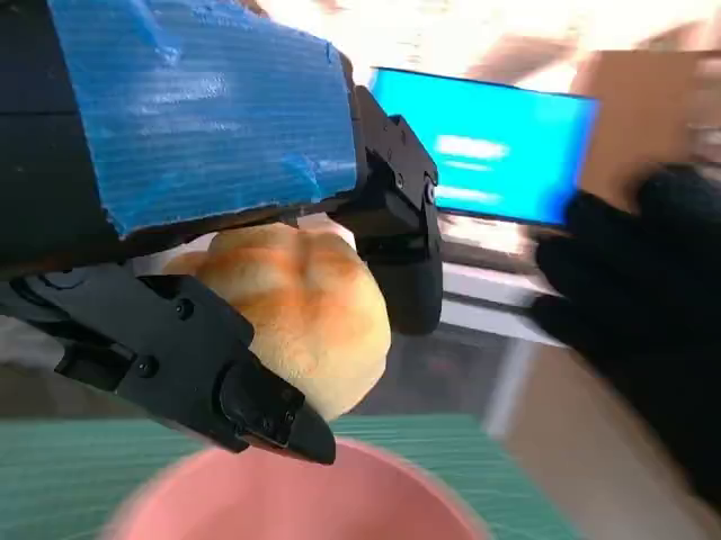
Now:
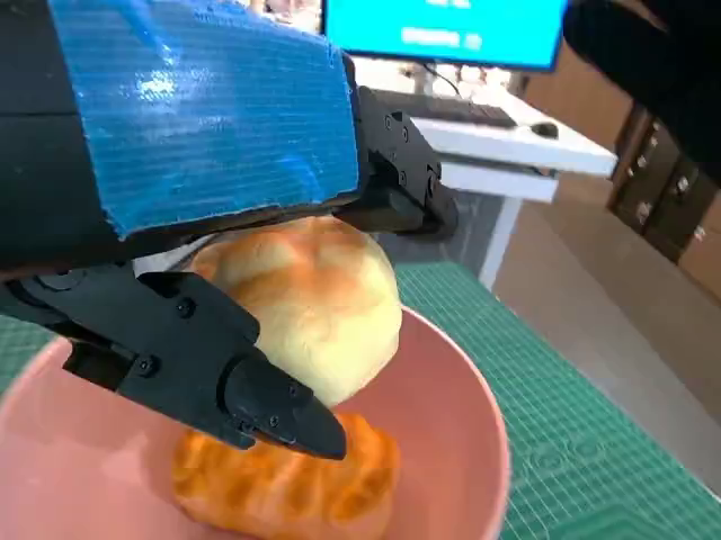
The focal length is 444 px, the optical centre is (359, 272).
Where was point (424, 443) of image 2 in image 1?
out of view
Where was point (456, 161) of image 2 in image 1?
[462, 300]
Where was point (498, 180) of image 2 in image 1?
[502, 322]
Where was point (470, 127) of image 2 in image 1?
[477, 271]
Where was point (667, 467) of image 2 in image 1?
out of view
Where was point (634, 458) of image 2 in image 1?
out of view
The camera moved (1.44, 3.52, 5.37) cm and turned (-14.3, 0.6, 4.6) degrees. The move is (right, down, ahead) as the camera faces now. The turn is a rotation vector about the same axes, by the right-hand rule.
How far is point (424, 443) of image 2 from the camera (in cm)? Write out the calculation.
In image 1: out of view, so can't triangulate
Depth ~ 22.2 cm
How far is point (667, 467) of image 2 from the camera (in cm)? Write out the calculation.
In image 1: out of view, so can't triangulate
Depth ~ 29.4 cm
